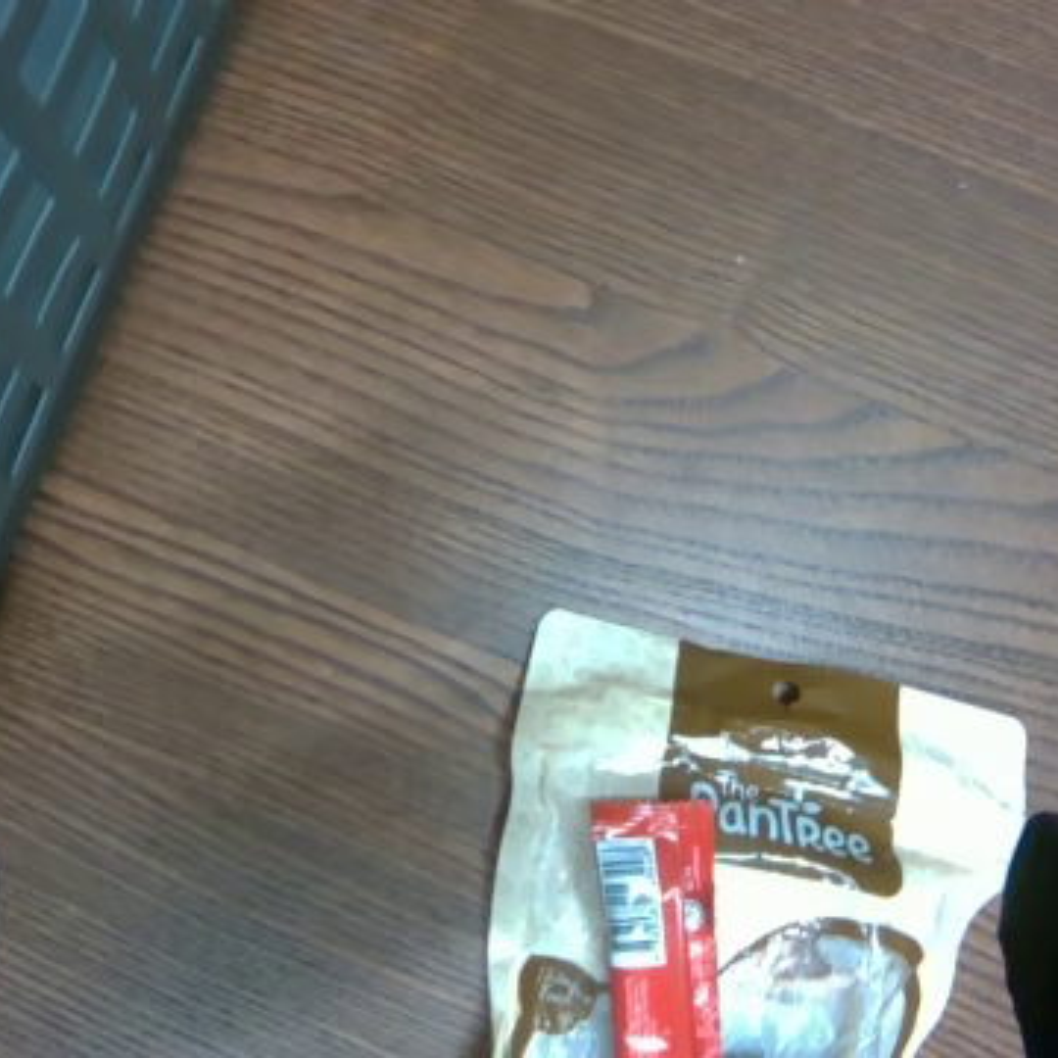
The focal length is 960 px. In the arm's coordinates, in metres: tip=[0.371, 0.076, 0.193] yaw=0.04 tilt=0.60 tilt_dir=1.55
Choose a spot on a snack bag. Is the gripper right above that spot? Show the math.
Snack bag: pixel (853, 774)
Spot straight below the gripper: (453, 737)
Error right in the image ≈ 0.116 m
Error up in the image ≈ -0.010 m
Image right, in the arm's axes = (cos(yaw), sin(yaw)) = (cos(0.04), sin(0.04)) = (0.999, 0.040)
Image up, in the arm's axes = (-sin(yaw), cos(yaw)) = (-0.040, 0.999)
Move = error right · image right + error up · image up = 0.116 · (0.999, 0.040) + (-0.010) · (-0.040, 0.999) = (0.116, -0.005) m
Target = tip + move = (0.371, 0.076) + (0.116, -0.005) = (0.487, 0.071) m
Distance to move = √(0.116² + (-0.005)²) = 0.116 m
Lined up (within 0.02 m)? 0.116 ≥ 0.02, so no
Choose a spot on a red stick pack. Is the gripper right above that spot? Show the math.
Red stick pack: pixel (650, 836)
Spot straight below the gripper: (453, 737)
Error right in the image ≈ 0.053 m
Error up in the image ≈ -0.024 m
Image right, in the arm's axes = (cos(yaw), sin(yaw)) = (cos(0.04), sin(0.04)) = (0.999, 0.040)
Image up, in the arm's axes = (-sin(yaw), cos(yaw)) = (-0.040, 0.999)
Move = error right · image right + error up · image up = 0.053 · (0.999, 0.040) + (-0.024) · (-0.040, 0.999) = (0.054, -0.022) m
Target = tip + move = (0.371, 0.076) + (0.054, -0.022) = (0.425, 0.054) m
Distance to move = √(0.054² + (-0.022)²) = 0.058 m
Lined up (within 0.02 m)? 0.058 ≥ 0.02, so no
